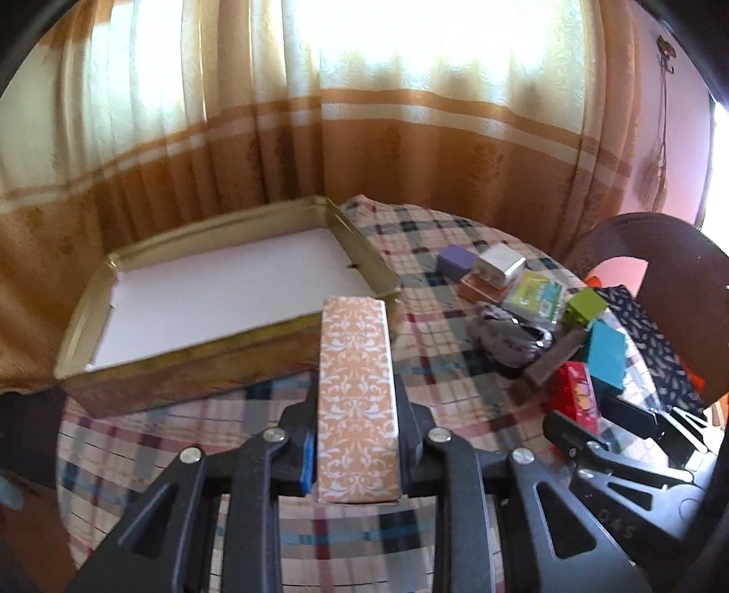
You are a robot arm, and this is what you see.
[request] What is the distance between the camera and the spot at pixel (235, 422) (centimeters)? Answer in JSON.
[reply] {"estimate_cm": 16.5}
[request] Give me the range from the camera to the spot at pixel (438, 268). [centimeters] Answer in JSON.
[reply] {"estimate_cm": 28.5}
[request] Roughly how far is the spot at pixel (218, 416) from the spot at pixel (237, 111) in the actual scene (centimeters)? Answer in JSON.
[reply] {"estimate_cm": 58.2}
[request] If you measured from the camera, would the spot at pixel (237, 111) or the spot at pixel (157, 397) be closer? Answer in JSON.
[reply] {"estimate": "spot at pixel (157, 397)"}
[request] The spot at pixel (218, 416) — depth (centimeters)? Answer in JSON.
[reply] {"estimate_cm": 16.7}
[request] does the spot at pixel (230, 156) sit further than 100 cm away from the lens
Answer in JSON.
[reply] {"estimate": false}
